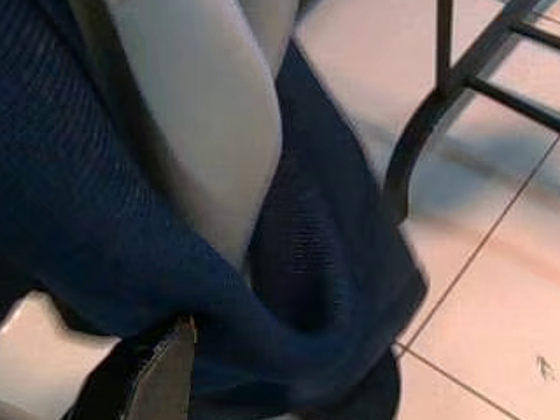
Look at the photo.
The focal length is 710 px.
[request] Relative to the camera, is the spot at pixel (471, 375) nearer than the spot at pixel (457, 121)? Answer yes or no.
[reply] yes
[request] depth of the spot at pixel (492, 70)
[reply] 909 mm
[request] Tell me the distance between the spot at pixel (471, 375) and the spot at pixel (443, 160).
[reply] 274 mm
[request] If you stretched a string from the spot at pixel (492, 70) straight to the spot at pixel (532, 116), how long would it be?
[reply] 111 mm
